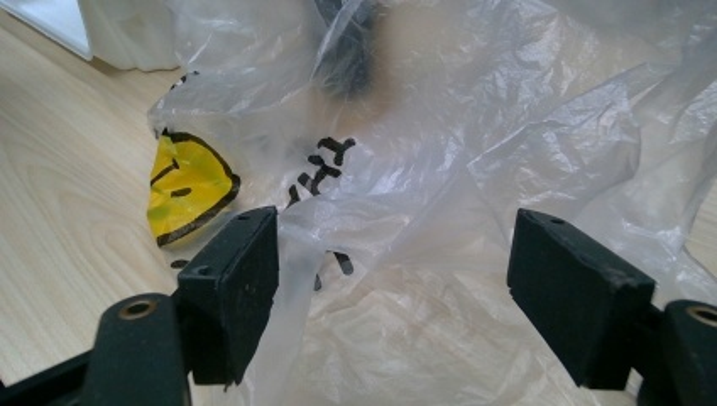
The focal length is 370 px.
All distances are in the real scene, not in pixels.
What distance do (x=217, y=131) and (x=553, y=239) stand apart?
7.35 inches

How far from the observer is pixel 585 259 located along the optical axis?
0.240ft

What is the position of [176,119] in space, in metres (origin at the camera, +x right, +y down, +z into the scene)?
(-0.100, -0.046, 0.201)

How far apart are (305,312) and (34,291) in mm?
144

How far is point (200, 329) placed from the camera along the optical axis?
67 mm

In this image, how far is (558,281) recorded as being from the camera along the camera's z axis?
3.17 inches

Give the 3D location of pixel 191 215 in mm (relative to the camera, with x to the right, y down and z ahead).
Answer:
(-92, 7, 204)

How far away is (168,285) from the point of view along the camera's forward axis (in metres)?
0.191

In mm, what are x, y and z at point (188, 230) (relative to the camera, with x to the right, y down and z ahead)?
(-93, 15, 200)

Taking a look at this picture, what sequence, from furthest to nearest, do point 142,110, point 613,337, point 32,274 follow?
point 142,110
point 32,274
point 613,337

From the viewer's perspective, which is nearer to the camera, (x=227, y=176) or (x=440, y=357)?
(x=440, y=357)

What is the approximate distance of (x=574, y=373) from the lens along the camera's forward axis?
2.96 inches

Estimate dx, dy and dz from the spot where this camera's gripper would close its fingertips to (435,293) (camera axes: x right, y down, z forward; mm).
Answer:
(30, 39, 74)

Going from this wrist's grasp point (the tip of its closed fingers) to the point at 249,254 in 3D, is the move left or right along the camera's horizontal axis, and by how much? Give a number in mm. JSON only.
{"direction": "left", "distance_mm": 32}

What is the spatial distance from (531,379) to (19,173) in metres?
0.329

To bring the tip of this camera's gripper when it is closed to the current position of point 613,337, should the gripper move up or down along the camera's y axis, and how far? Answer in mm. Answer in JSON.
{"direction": "down", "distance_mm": 19}

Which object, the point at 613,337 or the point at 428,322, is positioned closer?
the point at 613,337

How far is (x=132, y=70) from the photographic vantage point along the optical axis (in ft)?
1.058

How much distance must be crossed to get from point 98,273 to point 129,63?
0.663 feet

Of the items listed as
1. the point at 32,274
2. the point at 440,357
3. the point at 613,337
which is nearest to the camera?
the point at 613,337

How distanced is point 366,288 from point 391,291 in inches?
0.52

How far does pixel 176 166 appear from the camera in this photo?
21.3 centimetres

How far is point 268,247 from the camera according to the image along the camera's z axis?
9.2 centimetres

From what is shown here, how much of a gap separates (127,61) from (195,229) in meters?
0.202

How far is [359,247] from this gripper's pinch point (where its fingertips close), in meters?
0.071

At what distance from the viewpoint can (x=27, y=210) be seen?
22.4 centimetres
